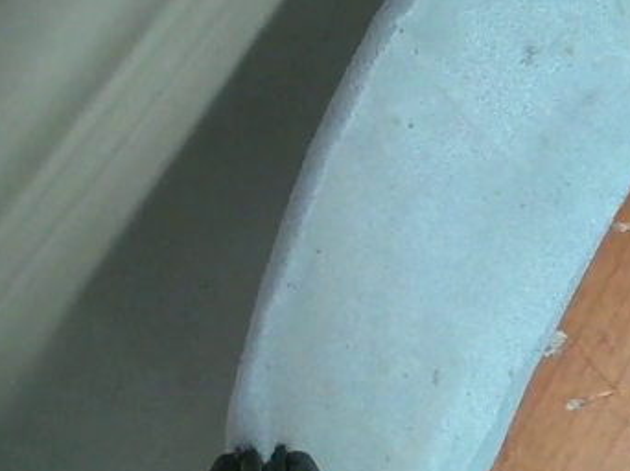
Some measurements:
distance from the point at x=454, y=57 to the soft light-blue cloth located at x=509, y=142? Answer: 0.019 m
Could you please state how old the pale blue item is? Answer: The age of the pale blue item cannot be determined from the photo.
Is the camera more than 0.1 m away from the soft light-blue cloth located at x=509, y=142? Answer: Yes
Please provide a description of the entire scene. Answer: A broad, pale light-blue item with a soft-looking, slightly speckled surface and a curved left edge extends across the image. To its left are a dark grey shadowed area and a pale greenish-beige surface, while an orange-brown surface with whitish marks is visible at the right. The dark tips of what appears to be a gripper can be seen at the bottom edge.
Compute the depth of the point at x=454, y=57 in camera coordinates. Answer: 0.127 m
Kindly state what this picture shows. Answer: The picture shows a close view of a pale light-blue, soft-looking item between a shadowed greyish area and an orange-brown surface, with dark gripper tips at the bottom edge.
